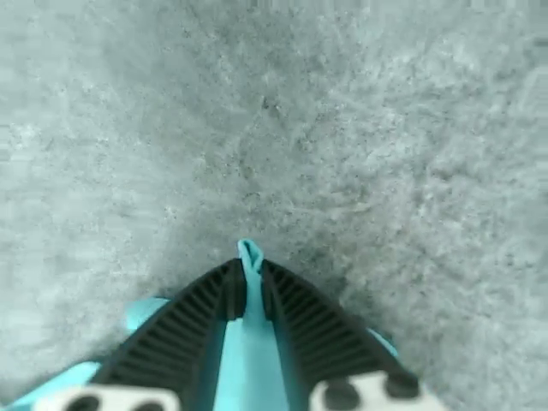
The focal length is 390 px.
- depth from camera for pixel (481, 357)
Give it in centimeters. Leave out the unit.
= 17.3
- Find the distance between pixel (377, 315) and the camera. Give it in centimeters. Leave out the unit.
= 17.4
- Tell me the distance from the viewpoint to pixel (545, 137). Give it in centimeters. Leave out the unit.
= 15.3
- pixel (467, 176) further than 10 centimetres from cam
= yes
